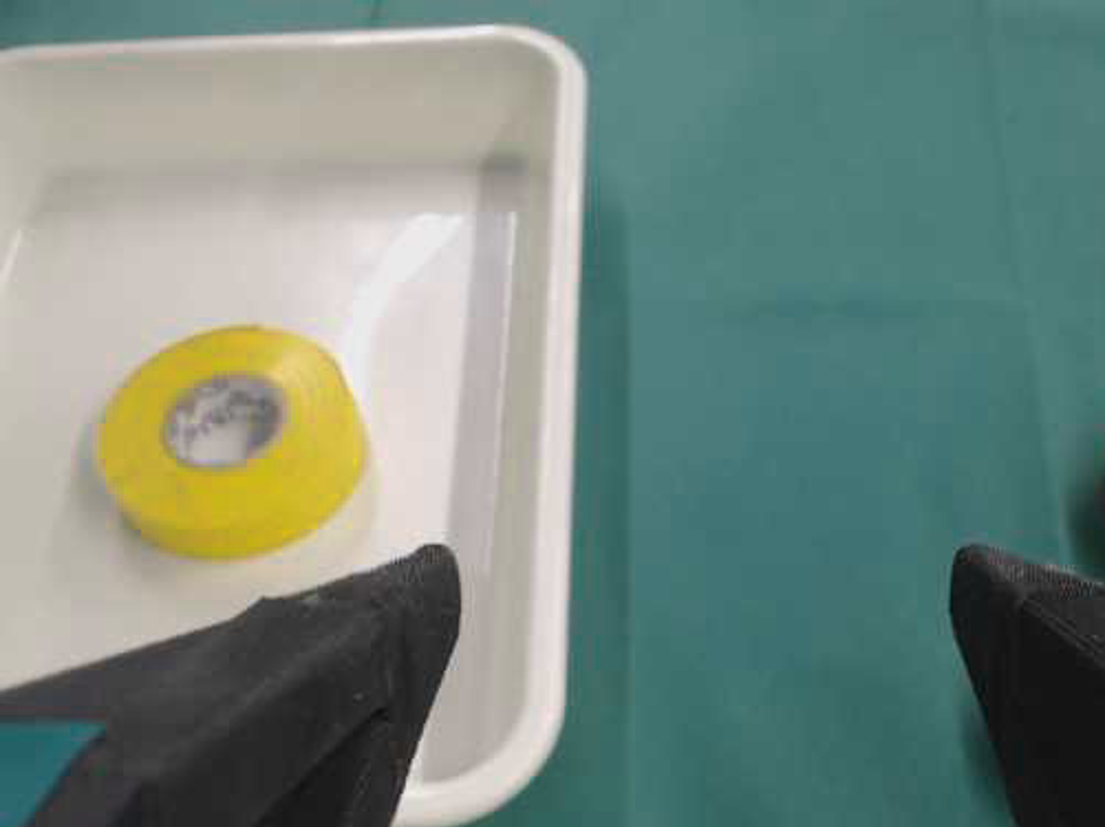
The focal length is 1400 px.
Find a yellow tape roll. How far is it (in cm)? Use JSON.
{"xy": [232, 446], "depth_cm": 42.1}
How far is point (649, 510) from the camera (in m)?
0.418
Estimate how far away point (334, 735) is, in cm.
12.6
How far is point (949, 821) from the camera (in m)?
0.360
